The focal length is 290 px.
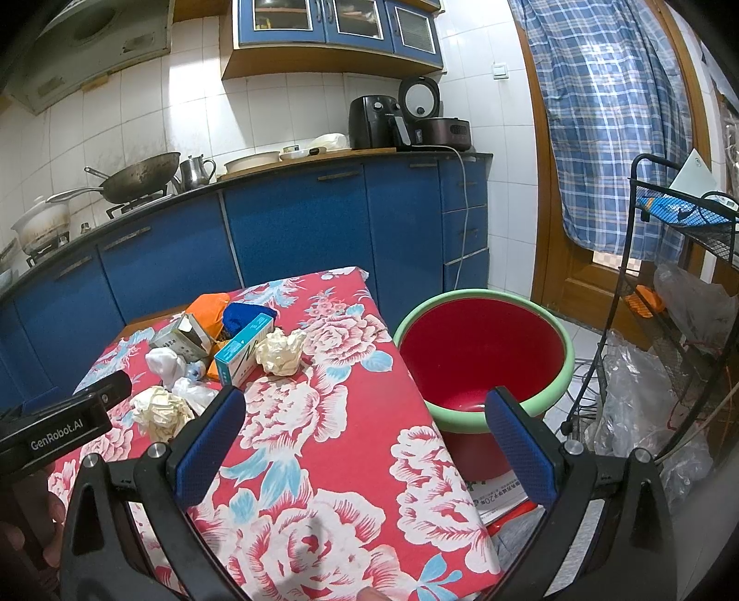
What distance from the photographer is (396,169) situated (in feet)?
3.100

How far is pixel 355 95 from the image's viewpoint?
121.7 cm

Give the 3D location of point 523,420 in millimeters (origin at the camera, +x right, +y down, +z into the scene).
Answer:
(51, 37, 78)

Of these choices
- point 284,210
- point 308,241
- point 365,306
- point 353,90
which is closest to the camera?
point 365,306

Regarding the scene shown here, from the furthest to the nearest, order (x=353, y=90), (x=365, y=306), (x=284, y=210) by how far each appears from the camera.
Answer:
(x=353, y=90) > (x=284, y=210) > (x=365, y=306)

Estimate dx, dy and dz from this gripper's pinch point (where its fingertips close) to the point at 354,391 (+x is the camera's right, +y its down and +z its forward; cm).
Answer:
(-1.4, 4.6, 13.9)

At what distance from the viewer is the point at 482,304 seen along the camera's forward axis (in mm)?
433

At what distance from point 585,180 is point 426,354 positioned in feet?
3.641

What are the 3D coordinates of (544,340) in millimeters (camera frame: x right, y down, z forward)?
(261, 50, 360)

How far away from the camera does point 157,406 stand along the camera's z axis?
190 mm

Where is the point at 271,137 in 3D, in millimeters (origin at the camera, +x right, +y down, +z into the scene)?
(-443, -774, 1084)

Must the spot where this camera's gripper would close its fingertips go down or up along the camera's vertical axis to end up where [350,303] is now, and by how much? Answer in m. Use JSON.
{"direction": "up", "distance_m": 0.041}

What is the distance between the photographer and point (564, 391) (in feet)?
0.793

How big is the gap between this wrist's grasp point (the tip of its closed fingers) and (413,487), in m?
0.104

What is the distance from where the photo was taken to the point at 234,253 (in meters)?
0.724

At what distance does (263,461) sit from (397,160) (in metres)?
1.005

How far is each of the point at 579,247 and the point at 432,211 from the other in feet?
2.360

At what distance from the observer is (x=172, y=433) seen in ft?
0.653

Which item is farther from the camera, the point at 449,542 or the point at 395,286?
the point at 395,286

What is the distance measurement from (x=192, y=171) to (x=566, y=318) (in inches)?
71.70

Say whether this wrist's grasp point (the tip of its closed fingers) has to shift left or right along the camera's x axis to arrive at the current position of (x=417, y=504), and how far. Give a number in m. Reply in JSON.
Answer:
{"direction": "right", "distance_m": 0.033}

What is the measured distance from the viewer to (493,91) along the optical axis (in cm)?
100.2

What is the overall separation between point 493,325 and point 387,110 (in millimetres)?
1058

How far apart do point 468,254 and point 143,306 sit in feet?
4.509

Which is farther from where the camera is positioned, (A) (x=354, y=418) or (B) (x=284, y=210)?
(B) (x=284, y=210)

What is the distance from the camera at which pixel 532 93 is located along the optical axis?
0.840 m

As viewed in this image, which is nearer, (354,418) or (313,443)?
(313,443)
